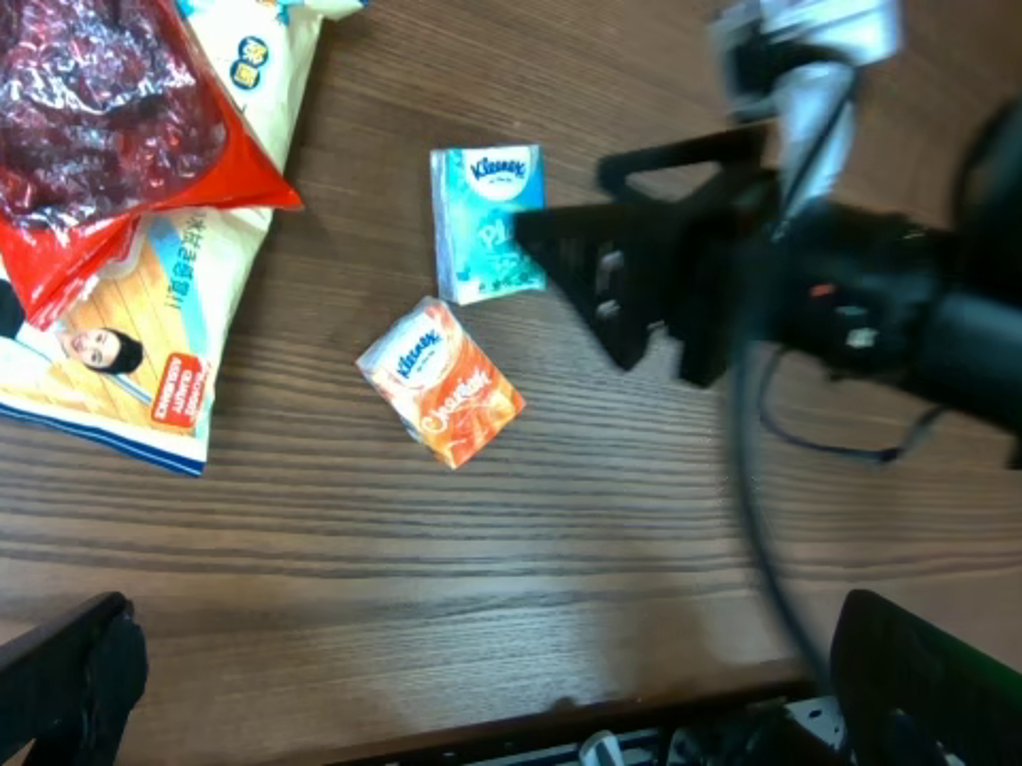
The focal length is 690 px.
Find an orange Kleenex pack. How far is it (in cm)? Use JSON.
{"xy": [429, 369], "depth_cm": 33.0}
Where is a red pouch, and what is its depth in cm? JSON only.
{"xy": [58, 96], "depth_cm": 22.2}
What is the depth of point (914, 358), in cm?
22.3
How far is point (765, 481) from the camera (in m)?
0.500
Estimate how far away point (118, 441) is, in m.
0.268
